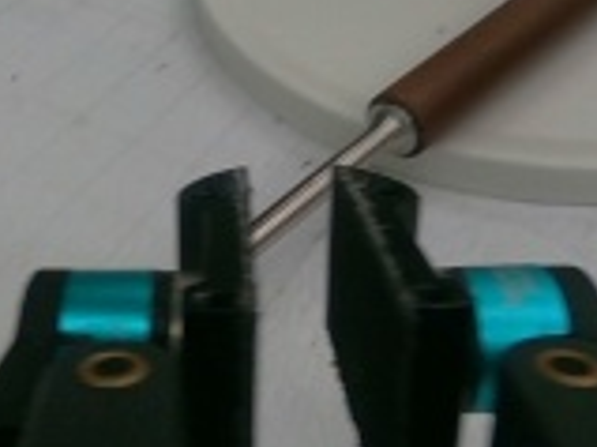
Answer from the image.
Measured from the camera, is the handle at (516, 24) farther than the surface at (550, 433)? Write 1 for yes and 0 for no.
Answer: 1
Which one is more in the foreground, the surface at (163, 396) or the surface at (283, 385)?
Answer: the surface at (163, 396)
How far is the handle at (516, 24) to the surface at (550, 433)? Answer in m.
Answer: 0.164 meters
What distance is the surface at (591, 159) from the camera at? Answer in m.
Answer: 0.198 meters
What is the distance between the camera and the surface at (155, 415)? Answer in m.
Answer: 0.064 meters
